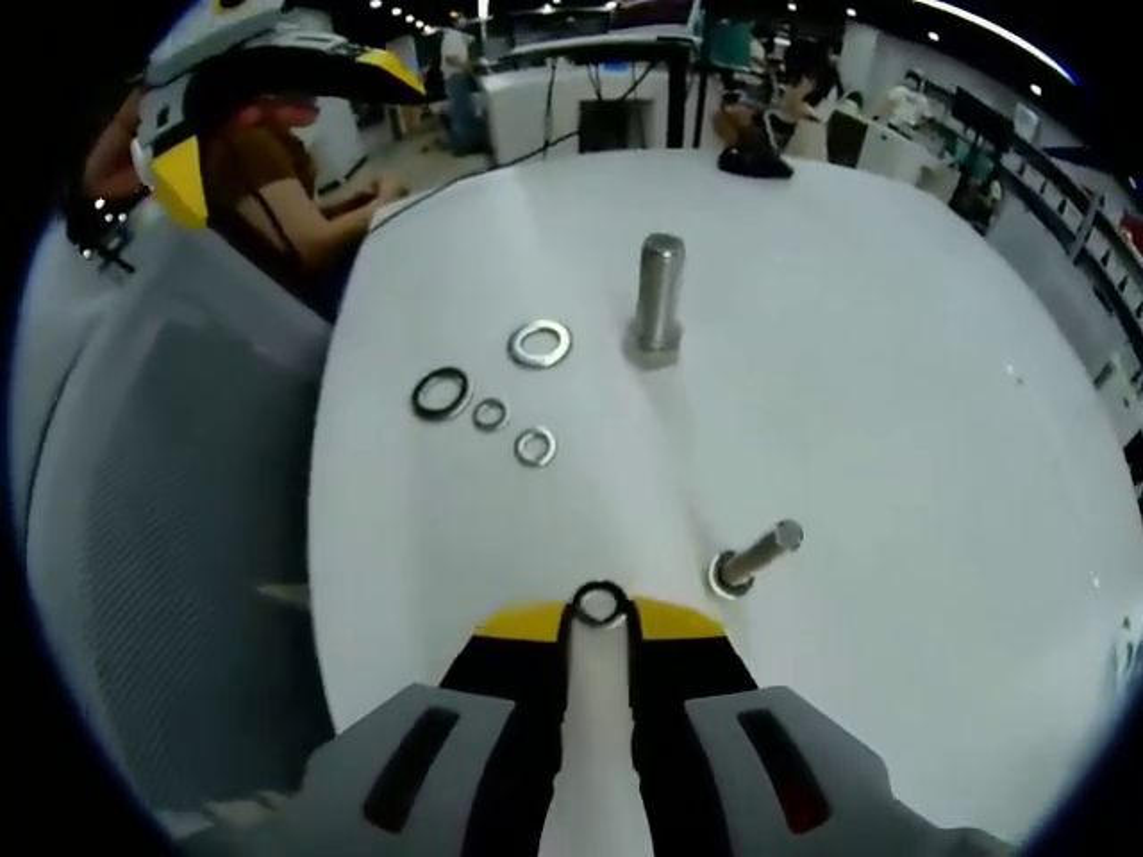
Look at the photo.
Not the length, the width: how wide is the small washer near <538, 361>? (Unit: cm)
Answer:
Probably around 3.5 cm.
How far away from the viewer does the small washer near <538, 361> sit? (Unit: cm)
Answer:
Maybe 19.9 cm.
